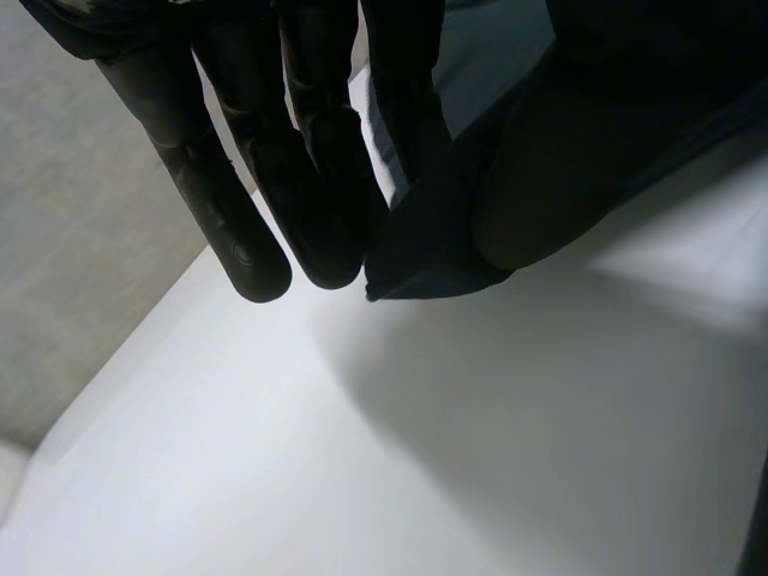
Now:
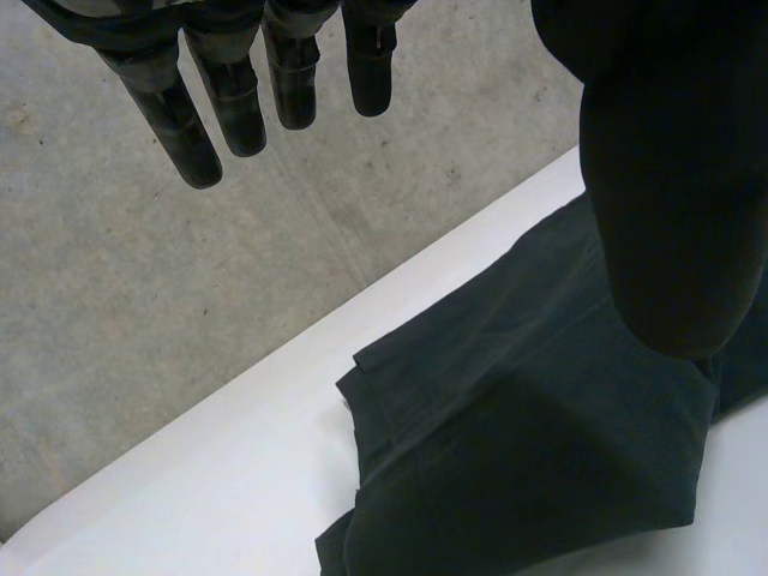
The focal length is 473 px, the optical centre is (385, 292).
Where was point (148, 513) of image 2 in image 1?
[167, 369]
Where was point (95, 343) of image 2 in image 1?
[41, 228]
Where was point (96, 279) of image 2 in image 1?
[9, 148]
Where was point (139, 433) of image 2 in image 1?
[132, 317]
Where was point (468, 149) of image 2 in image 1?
out of view
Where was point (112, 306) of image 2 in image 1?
[43, 179]
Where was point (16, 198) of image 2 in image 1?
out of view
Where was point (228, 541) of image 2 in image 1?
[268, 350]
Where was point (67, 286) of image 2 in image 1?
out of view
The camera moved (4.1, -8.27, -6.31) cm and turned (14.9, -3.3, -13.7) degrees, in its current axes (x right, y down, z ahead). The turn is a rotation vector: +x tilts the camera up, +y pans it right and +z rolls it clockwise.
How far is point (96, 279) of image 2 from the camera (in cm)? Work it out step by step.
In image 1: (9, 148)
Lens distortion: small
Corrected for the turn = (9, 148) rotated by (-14.9, 3.3, 13.7) degrees = (99, 205)
Shift in y = 205 - 279 = -74 px
Pixels from centre = 205 - 292 = -87 px
Depth = (focal length × move down - pixels from centre × move ahead) / shift = (473 × (-8.27) - (-87) × (-6.31)) / (-74) = (-3911.71 - 548.97) / (-74) = -4460.68 / (-74) = 60.3 cm
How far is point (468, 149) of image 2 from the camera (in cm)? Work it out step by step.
In image 1: out of view, so can't triangulate
Estimated depth ≈ 74.2 cm
